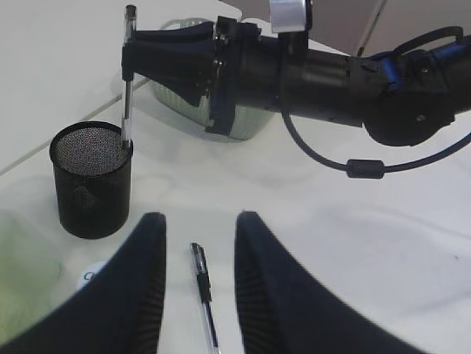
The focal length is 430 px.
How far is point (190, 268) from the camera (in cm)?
46.4
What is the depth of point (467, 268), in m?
0.52
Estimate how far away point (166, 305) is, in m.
0.43
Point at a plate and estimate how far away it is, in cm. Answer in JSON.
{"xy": [10, 259], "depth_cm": 41.3}
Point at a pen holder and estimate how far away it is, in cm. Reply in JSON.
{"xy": [92, 180], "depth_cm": 41.4}
